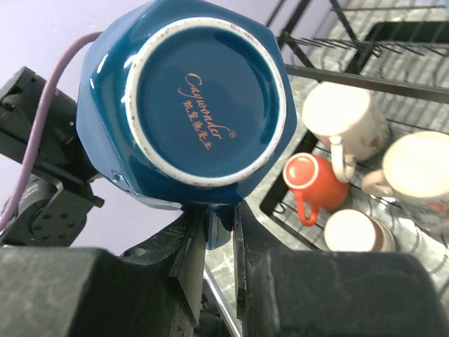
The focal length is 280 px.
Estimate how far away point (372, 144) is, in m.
0.430
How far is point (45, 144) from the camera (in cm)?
23.9
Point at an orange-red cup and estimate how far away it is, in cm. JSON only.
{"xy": [307, 173], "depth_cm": 41.0}
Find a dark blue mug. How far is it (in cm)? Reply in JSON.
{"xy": [186, 117], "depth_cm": 9.6}
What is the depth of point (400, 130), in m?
0.449
